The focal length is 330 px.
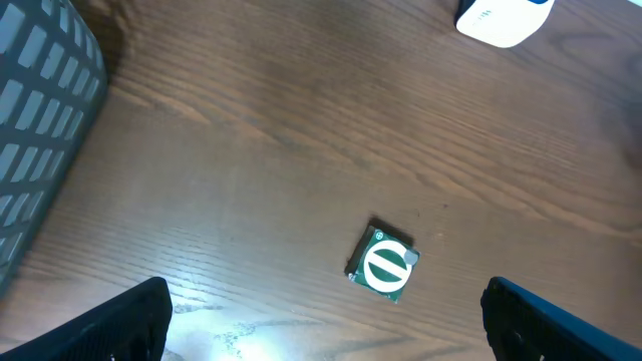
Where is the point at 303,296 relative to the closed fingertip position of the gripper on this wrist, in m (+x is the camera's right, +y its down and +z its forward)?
(-0.021, 0.093, 0.263)

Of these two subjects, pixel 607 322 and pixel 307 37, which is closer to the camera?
pixel 307 37

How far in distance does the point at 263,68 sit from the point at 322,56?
6.9 cm

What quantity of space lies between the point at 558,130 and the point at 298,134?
1.176ft

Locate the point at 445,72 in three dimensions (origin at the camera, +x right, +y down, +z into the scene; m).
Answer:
(0.153, -0.136, 0.406)

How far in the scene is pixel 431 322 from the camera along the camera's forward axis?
0.392m

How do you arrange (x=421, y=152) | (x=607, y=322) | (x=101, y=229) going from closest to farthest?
1. (x=101, y=229)
2. (x=421, y=152)
3. (x=607, y=322)

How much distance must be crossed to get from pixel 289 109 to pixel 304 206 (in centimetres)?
10.8

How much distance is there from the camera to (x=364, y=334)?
0.372 meters

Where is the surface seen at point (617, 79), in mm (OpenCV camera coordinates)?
(426, -148, 468)

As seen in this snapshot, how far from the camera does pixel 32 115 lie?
0.215m

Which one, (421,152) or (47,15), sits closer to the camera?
(47,15)

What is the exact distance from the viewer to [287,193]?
358 millimetres

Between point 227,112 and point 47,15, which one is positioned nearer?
point 47,15

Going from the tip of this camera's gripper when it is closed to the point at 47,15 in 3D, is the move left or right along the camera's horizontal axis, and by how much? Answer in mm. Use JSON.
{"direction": "left", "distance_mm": 167}

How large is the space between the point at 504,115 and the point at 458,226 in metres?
0.158

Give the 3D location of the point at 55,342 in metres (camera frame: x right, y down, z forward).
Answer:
(-0.052, 0.031, 0.063)

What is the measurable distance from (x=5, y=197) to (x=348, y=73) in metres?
0.324

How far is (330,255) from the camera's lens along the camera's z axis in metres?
0.366

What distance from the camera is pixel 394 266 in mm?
357

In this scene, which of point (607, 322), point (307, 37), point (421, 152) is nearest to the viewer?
point (307, 37)

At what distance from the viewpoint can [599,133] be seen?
0.458m

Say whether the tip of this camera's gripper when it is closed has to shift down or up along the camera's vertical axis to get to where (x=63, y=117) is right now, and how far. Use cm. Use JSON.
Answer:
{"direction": "up", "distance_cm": 8.4}

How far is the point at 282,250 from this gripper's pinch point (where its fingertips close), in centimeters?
26.7

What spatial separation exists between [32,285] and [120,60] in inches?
9.09

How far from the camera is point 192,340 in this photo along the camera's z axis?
1.088ft

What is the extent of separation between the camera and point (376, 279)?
0.352 m
